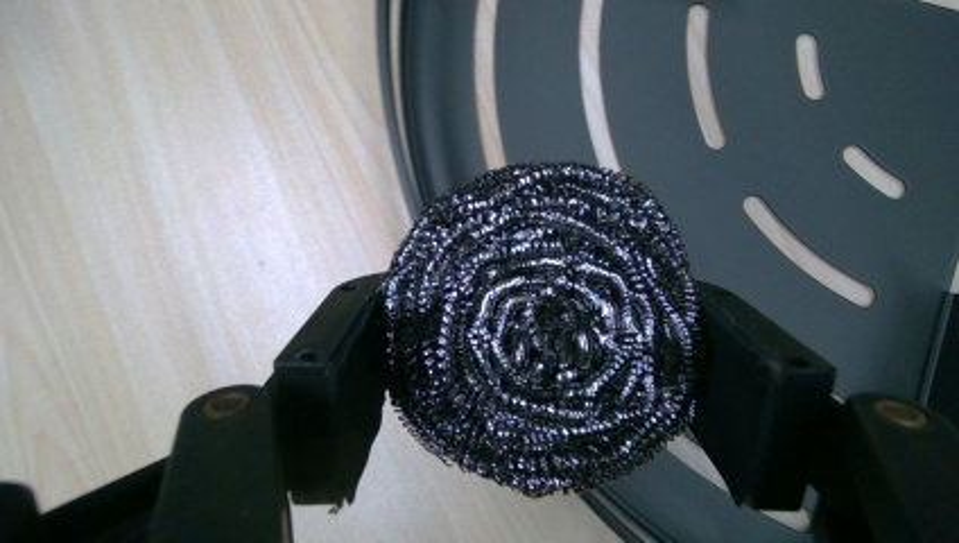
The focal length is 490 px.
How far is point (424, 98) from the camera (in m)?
0.19
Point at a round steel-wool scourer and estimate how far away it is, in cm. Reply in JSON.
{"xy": [541, 308], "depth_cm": 6.7}
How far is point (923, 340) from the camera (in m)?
0.17
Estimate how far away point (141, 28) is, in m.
0.20
